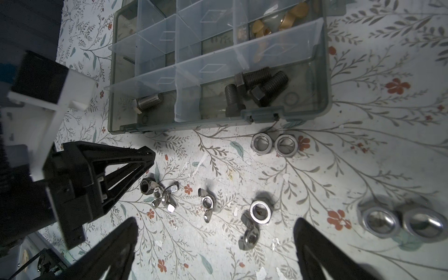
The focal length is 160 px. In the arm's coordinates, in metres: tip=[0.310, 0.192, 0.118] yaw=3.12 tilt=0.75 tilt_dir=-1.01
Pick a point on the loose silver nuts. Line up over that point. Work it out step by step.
Loose silver nuts: pixel (260, 144)
Going straight down, the gripper lands at: (255, 192)
Offset right in the picture: about 0.010 m
Offset up in the picture: about 0.054 m
Picture right, in the arm's axes = (cos(yaw), sin(yaw)) = (cos(3.12), sin(3.12)) = (-1.000, 0.022)
Picture up, in the arm's axes = (-sin(yaw), cos(yaw)) = (-0.022, -1.000)
Move = offset right * picture right + offset up * picture up = 0.010 * (-1.000, 0.022) + 0.054 * (-0.022, -1.000) = (-0.011, -0.054) m
Goal = tip + move = (0.310, 0.192) + (-0.011, -0.054) = (0.299, 0.138) m
Distance to move = sqrt((-0.011)^2 + (-0.054)^2) = 0.055 m
Lined up before moving (within 0.02 m)? 0.055 >= 0.02, so no
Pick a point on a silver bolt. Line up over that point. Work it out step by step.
Silver bolt: pixel (148, 100)
Going straight down, the gripper lands at: (255, 192)
Offset right in the picture: about -0.169 m
Offset up in the picture: about 0.129 m
Picture right, in the arm's axes = (cos(yaw), sin(yaw)) = (cos(3.12), sin(3.12)) = (-1.000, 0.022)
Picture up, in the arm's axes = (-sin(yaw), cos(yaw)) = (-0.022, -1.000)
Move = offset right * picture right + offset up * picture up = -0.169 * (-1.000, 0.022) + 0.129 * (-0.022, -1.000) = (0.166, -0.133) m
Goal = tip + move = (0.310, 0.192) + (0.166, -0.133) = (0.476, 0.059) m
Distance to move = sqrt(0.166^2 + (-0.133)^2) = 0.213 m
Lined up before moving (within 0.02 m)? 0.213 >= 0.02, so no
